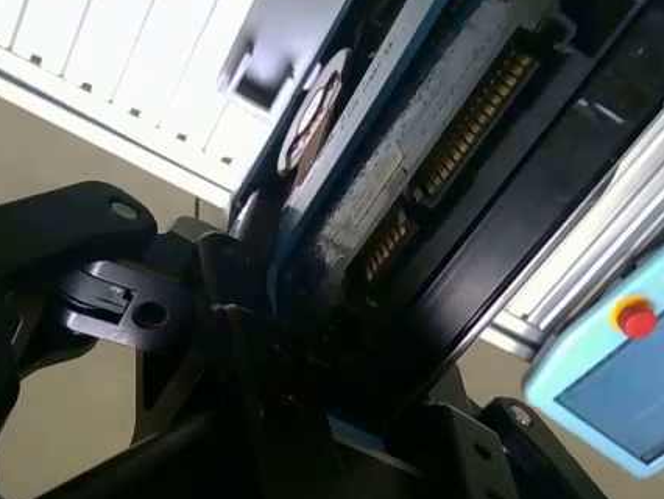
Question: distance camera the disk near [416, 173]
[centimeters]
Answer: 9.8 cm

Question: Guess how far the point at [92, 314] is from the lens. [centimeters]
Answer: 9.7 cm

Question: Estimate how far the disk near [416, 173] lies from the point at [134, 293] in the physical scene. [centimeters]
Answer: 5.0 cm

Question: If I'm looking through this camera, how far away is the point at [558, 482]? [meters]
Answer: 0.103 m

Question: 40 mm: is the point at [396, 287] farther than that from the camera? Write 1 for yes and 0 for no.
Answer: 1

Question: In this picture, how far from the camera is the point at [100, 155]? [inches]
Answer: 51.2 in

